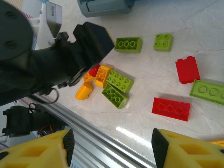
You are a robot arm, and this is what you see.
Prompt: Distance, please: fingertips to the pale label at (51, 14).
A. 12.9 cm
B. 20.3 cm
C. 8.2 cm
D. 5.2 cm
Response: B

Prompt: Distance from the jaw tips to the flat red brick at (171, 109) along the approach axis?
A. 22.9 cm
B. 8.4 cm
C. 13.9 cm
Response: C

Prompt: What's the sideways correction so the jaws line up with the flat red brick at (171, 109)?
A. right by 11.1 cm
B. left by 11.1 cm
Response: A

